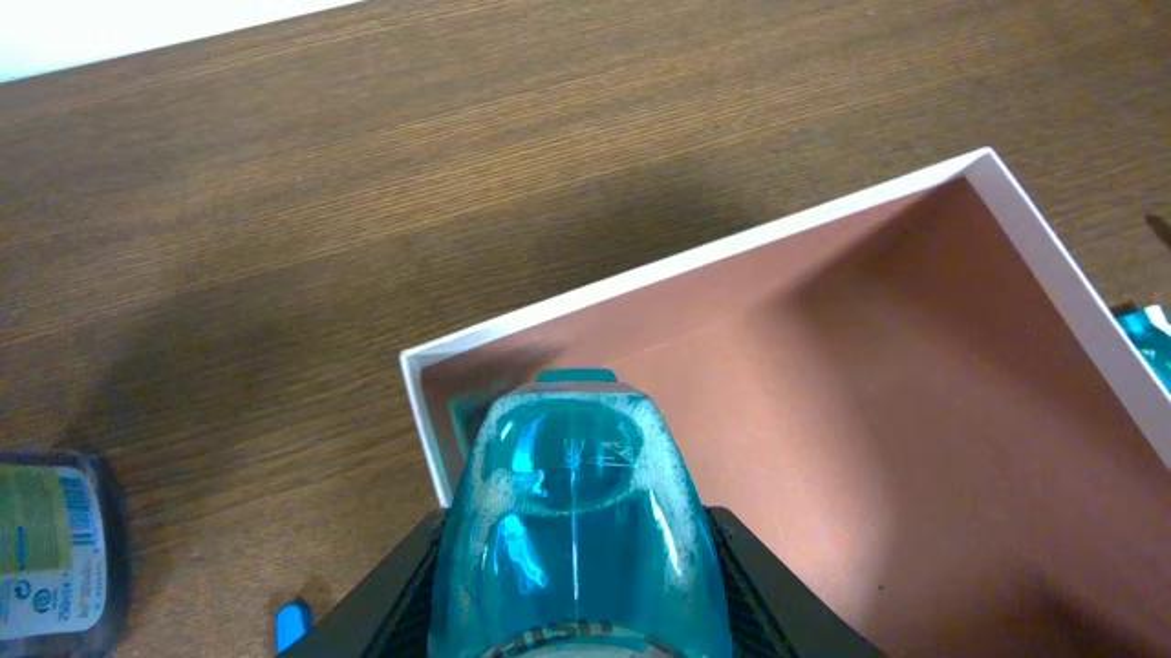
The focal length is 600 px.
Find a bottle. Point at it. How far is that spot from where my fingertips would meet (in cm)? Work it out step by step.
Where the fingertips would meet: pixel (581, 539), depth: about 9.5 cm
Bottle: pixel (579, 565), depth: about 7.1 cm
Ahead = object depth - fingertip depth = 7.1 - 9.5 = -2.4 cm
Right of the fingertips: about 0.0 cm
Down from the fingertips: about -0.5 cm
Distance = sqrt(ahead^2 + right^2 + down^2) = sqrt((-2.4)^2 + 0.0^2 + (-0.5)^2) = 2.5 cm
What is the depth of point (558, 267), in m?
0.271
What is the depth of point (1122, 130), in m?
0.302
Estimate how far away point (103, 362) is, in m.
0.255
